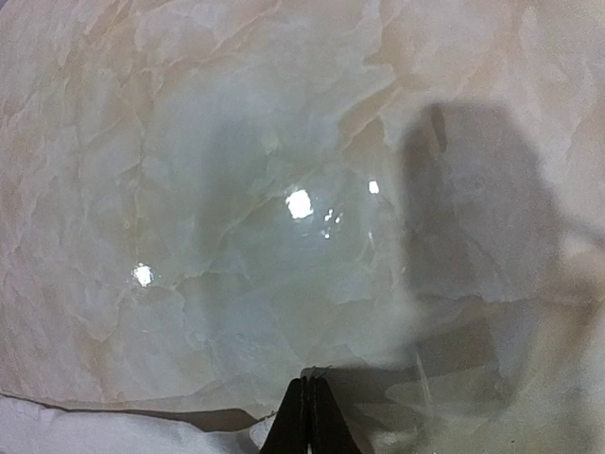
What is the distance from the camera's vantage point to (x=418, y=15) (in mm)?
78

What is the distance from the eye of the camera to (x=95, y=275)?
113 mm

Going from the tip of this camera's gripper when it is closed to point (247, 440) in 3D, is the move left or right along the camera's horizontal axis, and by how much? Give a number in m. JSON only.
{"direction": "left", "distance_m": 0.023}

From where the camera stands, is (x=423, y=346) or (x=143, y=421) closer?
(x=423, y=346)

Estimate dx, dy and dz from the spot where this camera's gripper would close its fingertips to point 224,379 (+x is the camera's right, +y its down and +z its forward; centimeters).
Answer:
(-2.9, 0.2, 1.0)

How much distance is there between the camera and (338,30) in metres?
0.084

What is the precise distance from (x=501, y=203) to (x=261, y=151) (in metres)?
0.070

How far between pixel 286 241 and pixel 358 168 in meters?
0.029

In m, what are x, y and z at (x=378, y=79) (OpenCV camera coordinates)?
(0.021, -0.041, 0.083)

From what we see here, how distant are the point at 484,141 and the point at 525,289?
0.146ft

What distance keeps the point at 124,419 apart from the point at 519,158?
0.613ft

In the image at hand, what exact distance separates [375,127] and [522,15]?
0.209ft

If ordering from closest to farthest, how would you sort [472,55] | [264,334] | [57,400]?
[472,55] → [264,334] → [57,400]

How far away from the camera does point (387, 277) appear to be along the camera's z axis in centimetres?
8.7

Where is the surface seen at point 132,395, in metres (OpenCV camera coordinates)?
(-0.076, 0.076, 0.116)

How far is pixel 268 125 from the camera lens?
91 mm

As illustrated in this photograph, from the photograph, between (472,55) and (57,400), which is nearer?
(472,55)

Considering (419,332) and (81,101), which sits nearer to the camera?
(419,332)

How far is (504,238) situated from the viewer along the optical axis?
3.10 inches

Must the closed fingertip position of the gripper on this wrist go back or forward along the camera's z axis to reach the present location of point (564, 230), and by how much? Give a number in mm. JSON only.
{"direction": "back", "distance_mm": 20}

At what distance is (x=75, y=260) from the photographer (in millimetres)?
116

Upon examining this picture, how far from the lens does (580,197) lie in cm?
7.1

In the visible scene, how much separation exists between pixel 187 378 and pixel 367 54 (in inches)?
4.94

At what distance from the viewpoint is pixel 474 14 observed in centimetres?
7.4

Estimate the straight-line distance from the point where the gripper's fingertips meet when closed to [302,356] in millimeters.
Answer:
12

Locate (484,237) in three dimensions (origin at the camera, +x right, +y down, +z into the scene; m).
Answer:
(0.050, 0.003, 0.080)

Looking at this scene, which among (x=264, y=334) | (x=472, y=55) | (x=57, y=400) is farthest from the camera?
(x=57, y=400)
